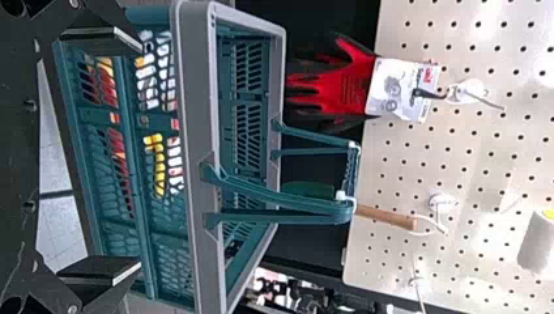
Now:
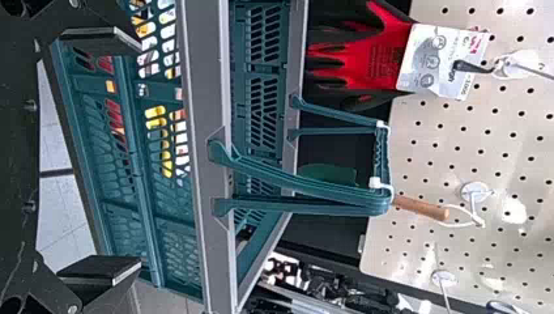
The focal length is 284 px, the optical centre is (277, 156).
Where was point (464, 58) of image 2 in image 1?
[421, 86]
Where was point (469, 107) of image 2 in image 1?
[430, 128]
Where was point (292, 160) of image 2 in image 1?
[275, 178]
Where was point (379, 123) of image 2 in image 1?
[351, 144]
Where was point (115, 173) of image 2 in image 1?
[115, 193]
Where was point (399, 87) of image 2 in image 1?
[367, 111]
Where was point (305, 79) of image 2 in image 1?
[285, 105]
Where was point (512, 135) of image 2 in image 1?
[468, 151]
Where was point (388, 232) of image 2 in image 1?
[367, 243]
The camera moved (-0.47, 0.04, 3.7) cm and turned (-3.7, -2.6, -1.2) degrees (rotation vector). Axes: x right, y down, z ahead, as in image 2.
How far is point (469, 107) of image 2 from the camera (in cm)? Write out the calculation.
In image 1: (430, 128)
Lens distortion: small
With the camera's turn undone = (430, 128) rotated by (3.7, 2.6, 1.2) degrees = (449, 112)
Disparity in x = 449 - 469 = -20 px
Pixels from centre = 449 - 277 = 172 px
Depth = (focal length * move right - pixels from centre * move ahead) / disparity = (284 * (-0.47) - 172 * 3.7) / (-20) = (-133.48 - 636.4) / (-20) = -769.88 / (-20) = 38.5 cm
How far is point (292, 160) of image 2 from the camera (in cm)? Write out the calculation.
In image 1: (275, 178)
Lens distortion: small
With the camera's turn undone = (275, 178) rotated by (3.7, 2.6, 1.2) degrees = (288, 160)
Disparity in x = 288 - 292 = -4 px, too small to triangulate
Estimated depth ≈ 39.8 cm
